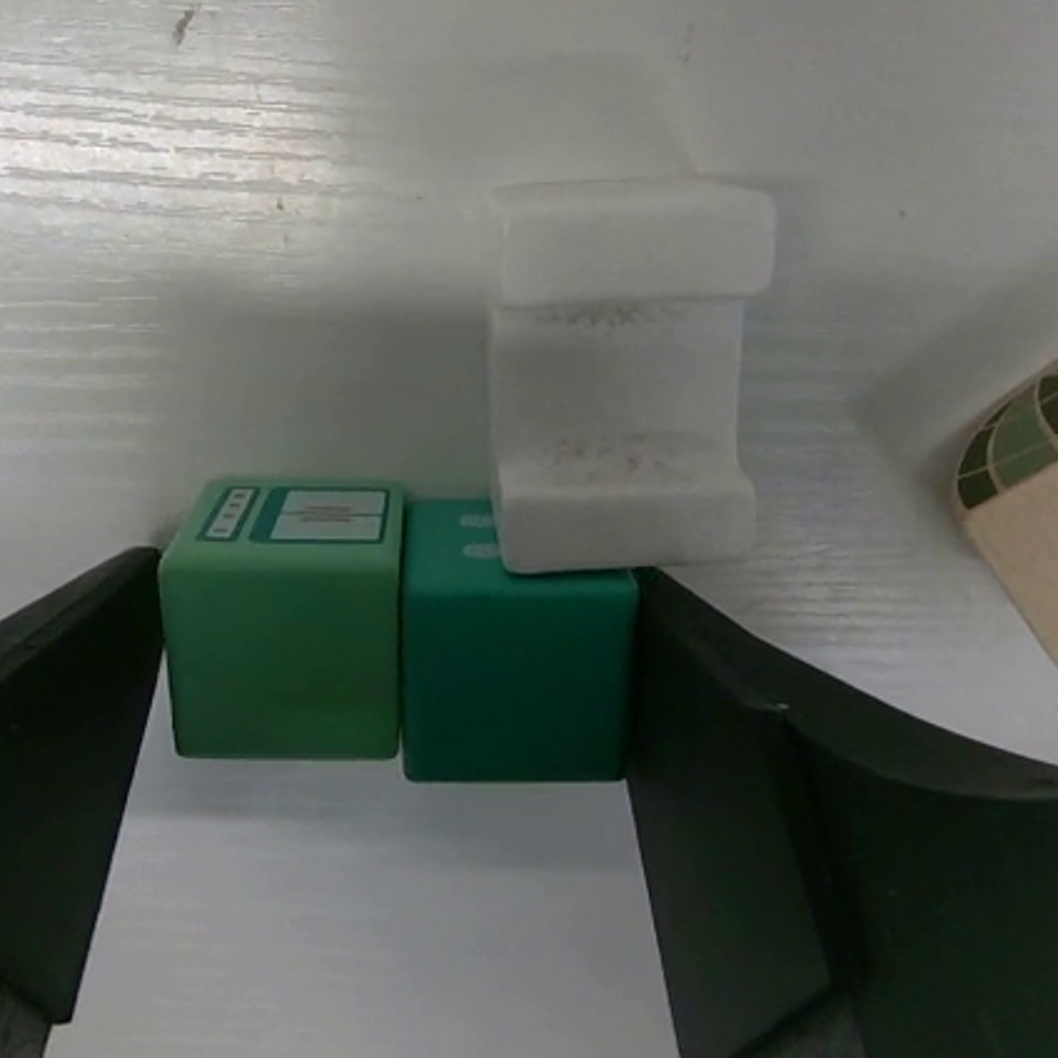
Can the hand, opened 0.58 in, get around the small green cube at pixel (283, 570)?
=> no
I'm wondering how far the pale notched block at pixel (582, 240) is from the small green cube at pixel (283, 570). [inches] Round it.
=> 2 in
